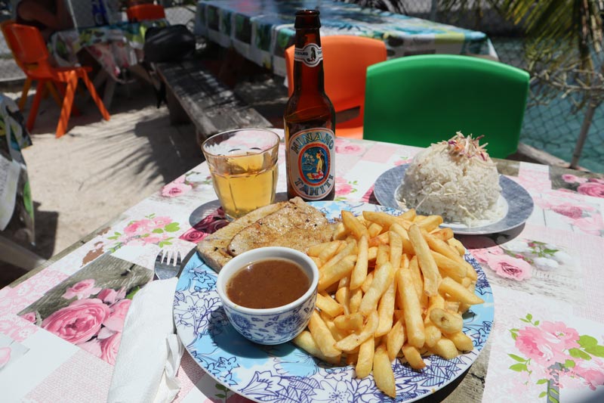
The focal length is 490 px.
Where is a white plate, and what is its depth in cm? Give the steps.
Pixel: (506, 202)
Edges: (374, 188), (530, 214)
Span in the image = √((530 - 374)² + (214 - 188)²) = 158 px
Actual span ≈ 18.9 cm
Depth = focal length × actual span / span in the image = 490 × 18.9 / 158 = 58.6 cm
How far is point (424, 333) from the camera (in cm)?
37.5
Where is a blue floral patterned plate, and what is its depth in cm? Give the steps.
Pixel: (294, 361)
Edges: (178, 336), (477, 356)
Span in the image = √((477 - 178)² + (356 - 336)²) = 300 px
Actual span ≈ 23.6 cm
Depth = focal length × actual span / span in the image = 490 × 23.6 / 300 = 38.5 cm
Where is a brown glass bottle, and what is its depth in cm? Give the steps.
Pixel: (309, 119)
Edges: (306, 10), (312, 200)
Span in the image = √((312 - 306)² + (200 - 10)²) = 190 px
Actual span ≈ 22.4 cm
Depth = focal length × actual span / span in the image = 490 × 22.4 / 190 = 57.8 cm
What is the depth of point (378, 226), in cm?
48.8
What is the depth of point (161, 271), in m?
0.49
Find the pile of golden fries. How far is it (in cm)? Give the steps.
Pixel: (389, 294)
Edges: (324, 359), (452, 232)
Span in the image = √((452 - 324)² + (359 - 232)²) = 180 px
Actual span ≈ 15.2 cm
Depth = focal length × actual span / span in the image = 490 × 15.2 / 180 = 41.4 cm
